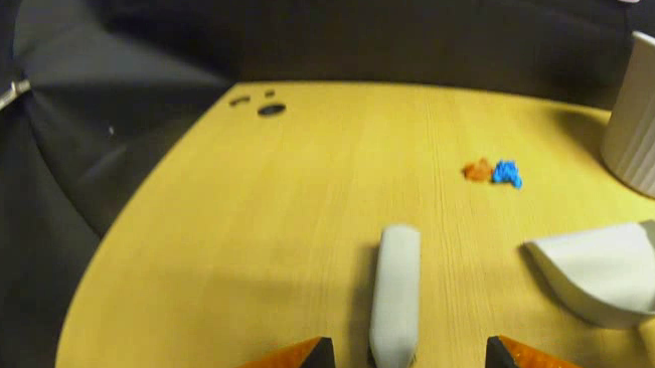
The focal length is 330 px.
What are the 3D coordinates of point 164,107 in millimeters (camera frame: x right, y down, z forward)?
(-380, -195, 649)

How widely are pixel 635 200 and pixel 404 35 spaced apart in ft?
1.66

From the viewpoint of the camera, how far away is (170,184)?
43.4 centimetres

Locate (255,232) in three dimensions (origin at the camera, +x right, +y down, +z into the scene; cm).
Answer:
(-8.2, 5.9, 34.6)

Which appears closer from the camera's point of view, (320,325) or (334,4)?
(320,325)

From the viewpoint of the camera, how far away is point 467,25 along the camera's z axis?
0.46 metres

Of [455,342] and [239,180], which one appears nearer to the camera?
[455,342]

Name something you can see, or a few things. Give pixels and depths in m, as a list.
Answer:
- small white broom (394, 313): 0.194 m
- white dustpan (618, 272): 0.231 m
- wooden desk (246, 232): 0.348 m

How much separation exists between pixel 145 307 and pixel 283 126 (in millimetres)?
374

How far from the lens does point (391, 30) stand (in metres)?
0.51

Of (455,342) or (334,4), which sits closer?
(455,342)

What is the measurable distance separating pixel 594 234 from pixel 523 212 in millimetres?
95

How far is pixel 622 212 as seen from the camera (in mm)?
303

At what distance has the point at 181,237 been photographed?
1.147 feet

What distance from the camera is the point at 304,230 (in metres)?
0.34

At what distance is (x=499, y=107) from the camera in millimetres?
539

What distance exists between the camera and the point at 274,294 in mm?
282

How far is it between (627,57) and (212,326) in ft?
2.71
